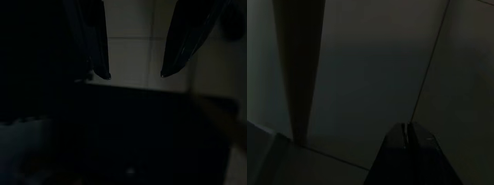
distance from camera to the point at <253, 162> (mm)? Reply in plain English. -> The depth is 514 mm.
Which is farther from the spot the photo was taken from, the point at <283, 131> or the point at <447, 15>? Reply in plain English. -> That's the point at <447, 15>.
Measure how far the point at <283, 131> and the point at <253, 162> are from each other. (Unit: mm) Reply in plain English. -> Straight line: 138 mm.
Is the point at <332, 154> or the point at <439, 7> the nearer one? Reply in plain English. -> The point at <332, 154> is in front.
how far away is the point at <439, 7> from the point at <332, 154>
(Unit: mm) Reply in plain English. -> It's about 514 mm.
distance camera the point at <301, 146>
(Unit: mm) Reply in plain English. -> Roughly 632 mm.
